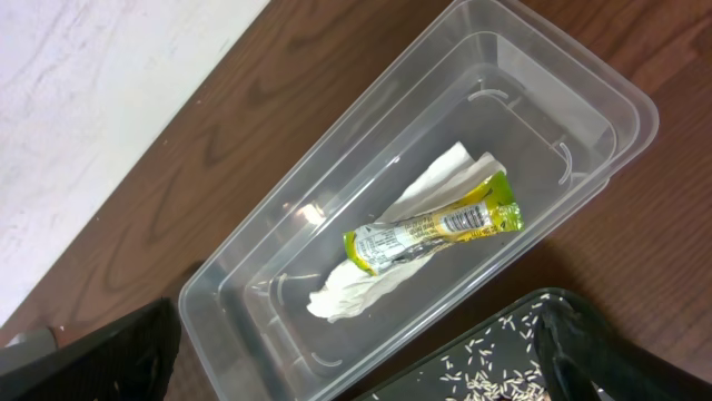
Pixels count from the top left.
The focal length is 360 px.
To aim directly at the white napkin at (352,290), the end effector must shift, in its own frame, down.
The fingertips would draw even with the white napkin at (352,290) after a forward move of 18 cm.
